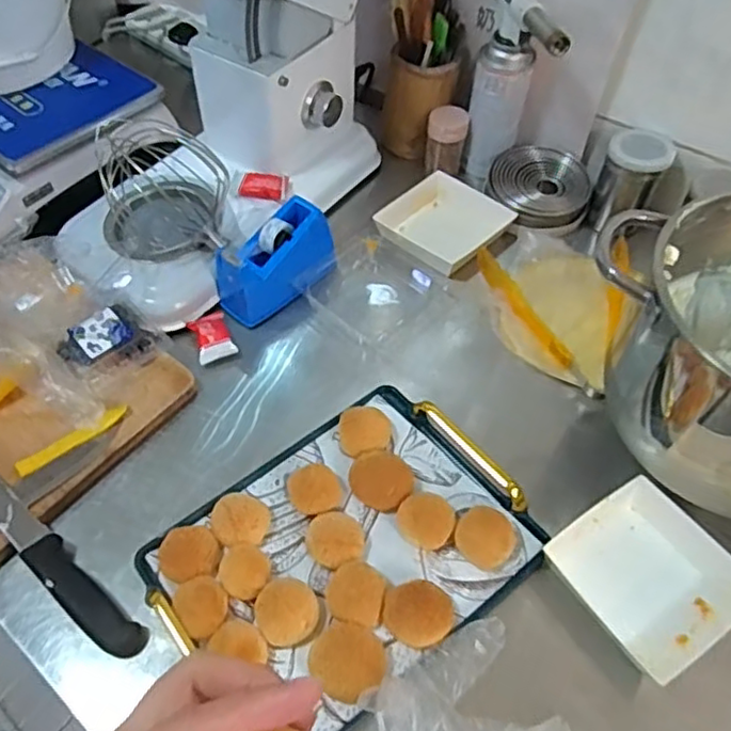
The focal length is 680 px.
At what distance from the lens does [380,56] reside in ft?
3.156

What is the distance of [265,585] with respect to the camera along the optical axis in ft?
1.823

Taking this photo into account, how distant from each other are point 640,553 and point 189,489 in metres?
0.401

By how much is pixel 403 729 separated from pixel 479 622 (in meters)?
0.117

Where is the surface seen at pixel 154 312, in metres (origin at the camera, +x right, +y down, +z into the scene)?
(-0.227, -0.057, 0.706)

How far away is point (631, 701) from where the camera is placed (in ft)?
1.854

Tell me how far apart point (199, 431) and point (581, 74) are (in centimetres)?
58.5

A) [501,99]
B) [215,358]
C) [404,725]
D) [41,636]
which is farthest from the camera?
[501,99]

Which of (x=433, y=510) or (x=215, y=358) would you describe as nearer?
(x=433, y=510)

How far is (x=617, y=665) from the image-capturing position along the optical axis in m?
0.578

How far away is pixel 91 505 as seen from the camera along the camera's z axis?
62.2 centimetres

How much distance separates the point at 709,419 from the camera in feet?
1.830

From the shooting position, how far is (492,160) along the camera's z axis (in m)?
0.872

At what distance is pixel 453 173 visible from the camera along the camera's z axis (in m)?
0.902

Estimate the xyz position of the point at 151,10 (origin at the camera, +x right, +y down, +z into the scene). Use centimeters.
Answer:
(-35.3, -58.5, 106.3)

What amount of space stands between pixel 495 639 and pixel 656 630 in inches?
5.27

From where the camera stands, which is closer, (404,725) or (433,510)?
(404,725)

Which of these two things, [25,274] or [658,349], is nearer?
[658,349]

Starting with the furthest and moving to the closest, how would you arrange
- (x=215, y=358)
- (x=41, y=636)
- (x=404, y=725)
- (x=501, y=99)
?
1. (x=501, y=99)
2. (x=215, y=358)
3. (x=41, y=636)
4. (x=404, y=725)

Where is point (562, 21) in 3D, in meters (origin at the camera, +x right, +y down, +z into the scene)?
(0.216, -0.381, 0.768)

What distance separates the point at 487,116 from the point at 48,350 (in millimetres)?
572

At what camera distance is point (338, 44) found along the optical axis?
0.781 metres

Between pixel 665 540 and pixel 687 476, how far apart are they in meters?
0.066
